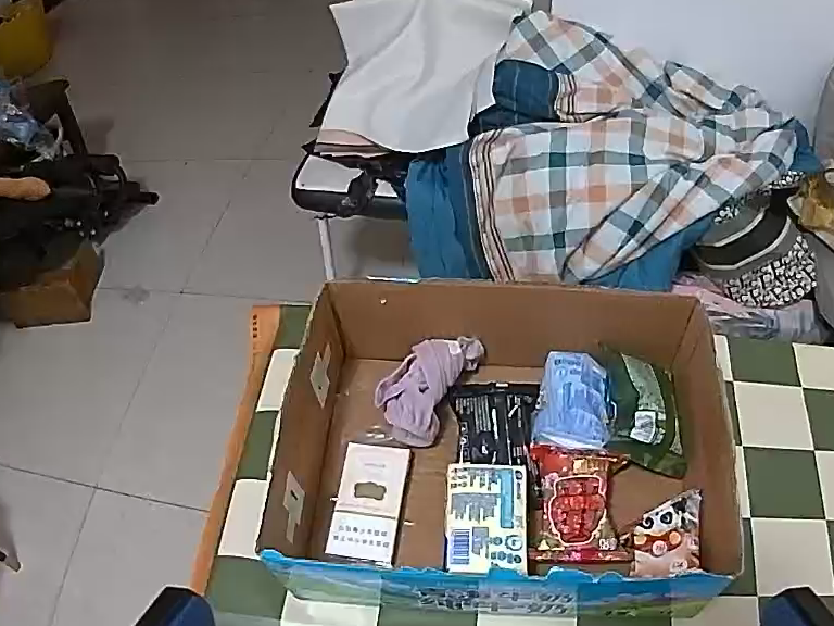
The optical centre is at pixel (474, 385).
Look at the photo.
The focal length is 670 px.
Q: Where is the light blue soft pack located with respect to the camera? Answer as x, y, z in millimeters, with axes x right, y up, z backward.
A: [80, 0, -586]
